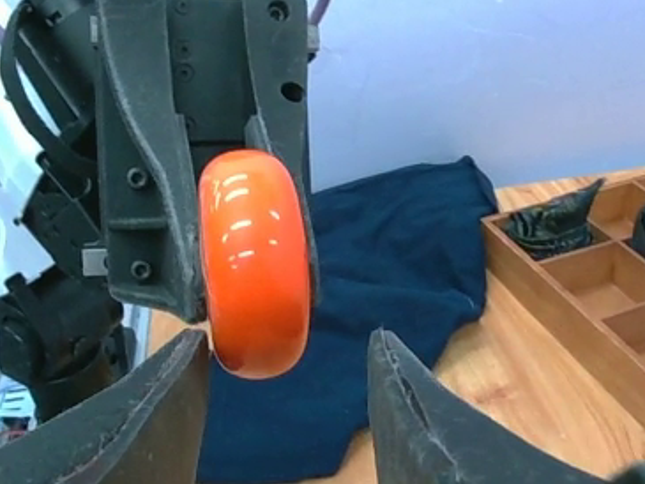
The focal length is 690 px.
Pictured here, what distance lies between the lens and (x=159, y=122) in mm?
197

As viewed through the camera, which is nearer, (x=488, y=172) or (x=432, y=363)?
(x=432, y=363)

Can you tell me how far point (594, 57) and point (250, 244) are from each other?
75.9 cm

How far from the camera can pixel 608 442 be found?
1.614ft

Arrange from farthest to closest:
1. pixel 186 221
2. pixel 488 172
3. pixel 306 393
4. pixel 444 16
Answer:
pixel 488 172, pixel 444 16, pixel 306 393, pixel 186 221

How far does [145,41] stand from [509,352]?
45.3 cm

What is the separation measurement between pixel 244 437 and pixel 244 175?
1.352 feet

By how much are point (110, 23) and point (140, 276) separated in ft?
0.254

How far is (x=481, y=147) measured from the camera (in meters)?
0.827

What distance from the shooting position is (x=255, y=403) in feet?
1.784

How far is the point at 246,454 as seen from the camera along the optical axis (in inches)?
19.73

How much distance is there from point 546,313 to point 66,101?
1.440 feet

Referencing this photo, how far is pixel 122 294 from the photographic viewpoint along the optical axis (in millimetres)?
215

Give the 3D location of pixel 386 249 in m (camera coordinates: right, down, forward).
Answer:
(0.064, 0.008, 0.697)

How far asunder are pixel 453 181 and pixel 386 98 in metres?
0.122

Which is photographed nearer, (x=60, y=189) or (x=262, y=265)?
(x=262, y=265)

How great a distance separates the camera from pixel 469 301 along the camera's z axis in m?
0.590

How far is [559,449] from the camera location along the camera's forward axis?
0.489 m

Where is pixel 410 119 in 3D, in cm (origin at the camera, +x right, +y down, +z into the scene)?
(10.2, -14.1, 79.7)

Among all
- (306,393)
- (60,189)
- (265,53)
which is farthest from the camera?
(306,393)

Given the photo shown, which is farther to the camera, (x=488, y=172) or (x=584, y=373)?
(x=488, y=172)

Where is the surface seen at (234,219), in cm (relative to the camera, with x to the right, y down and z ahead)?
(-1.7, -0.4, 13.4)

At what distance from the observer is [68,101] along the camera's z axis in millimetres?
302
